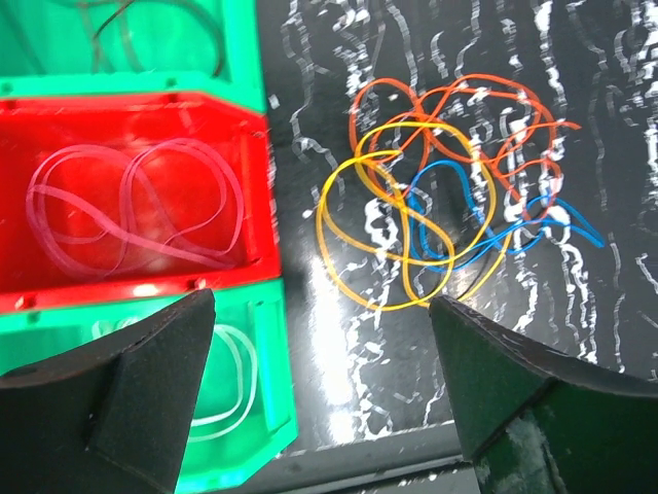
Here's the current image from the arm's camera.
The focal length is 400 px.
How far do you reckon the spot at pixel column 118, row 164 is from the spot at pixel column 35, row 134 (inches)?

Roughly 2.2 in

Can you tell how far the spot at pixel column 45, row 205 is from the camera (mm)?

Roughly 288 mm

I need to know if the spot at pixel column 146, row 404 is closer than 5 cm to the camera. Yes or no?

No

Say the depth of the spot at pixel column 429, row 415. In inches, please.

Roughly 13.8 in

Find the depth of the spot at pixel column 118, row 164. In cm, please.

Roughly 30.2 cm

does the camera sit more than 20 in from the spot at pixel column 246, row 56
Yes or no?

No

